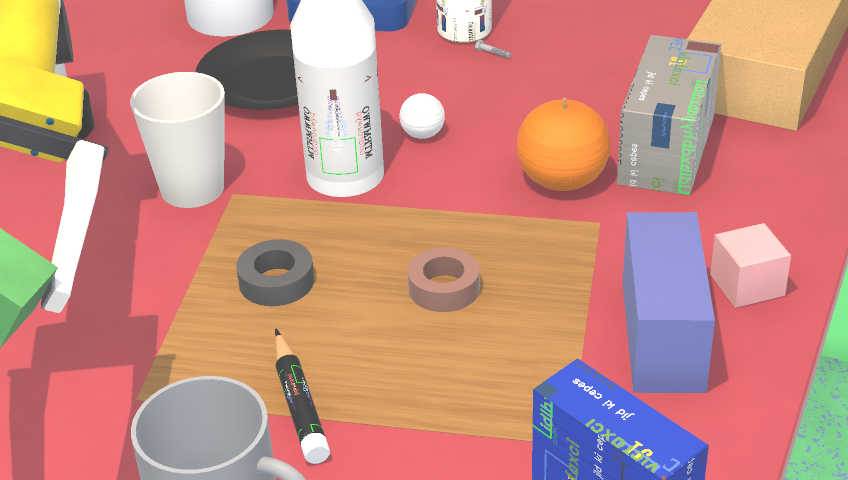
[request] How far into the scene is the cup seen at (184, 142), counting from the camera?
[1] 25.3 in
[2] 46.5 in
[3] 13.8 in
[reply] [2]
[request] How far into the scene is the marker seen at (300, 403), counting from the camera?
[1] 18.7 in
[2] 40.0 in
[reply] [2]
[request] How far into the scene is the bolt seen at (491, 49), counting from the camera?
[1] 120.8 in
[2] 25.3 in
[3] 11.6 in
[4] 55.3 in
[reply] [4]
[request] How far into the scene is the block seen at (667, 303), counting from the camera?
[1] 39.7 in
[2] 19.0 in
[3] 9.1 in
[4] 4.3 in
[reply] [1]
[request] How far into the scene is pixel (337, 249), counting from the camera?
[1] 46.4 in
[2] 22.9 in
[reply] [1]
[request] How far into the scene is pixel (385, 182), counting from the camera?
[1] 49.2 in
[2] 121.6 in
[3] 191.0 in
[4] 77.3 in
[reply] [1]
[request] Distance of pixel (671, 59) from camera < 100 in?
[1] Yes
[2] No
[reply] [1]
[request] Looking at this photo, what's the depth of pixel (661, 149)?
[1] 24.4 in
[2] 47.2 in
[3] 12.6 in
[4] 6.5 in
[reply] [2]
